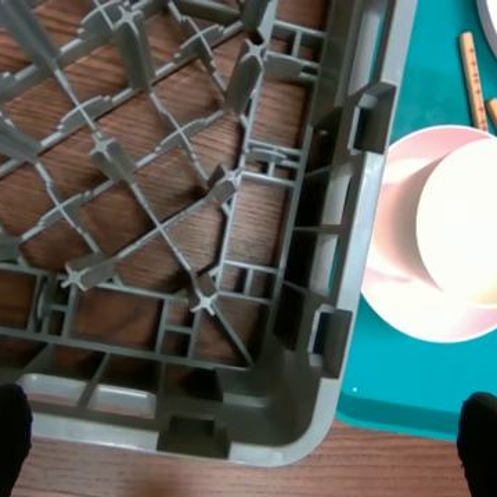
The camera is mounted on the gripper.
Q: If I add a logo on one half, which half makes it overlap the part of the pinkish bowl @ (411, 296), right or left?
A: right
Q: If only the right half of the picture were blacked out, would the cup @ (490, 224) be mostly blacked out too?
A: yes
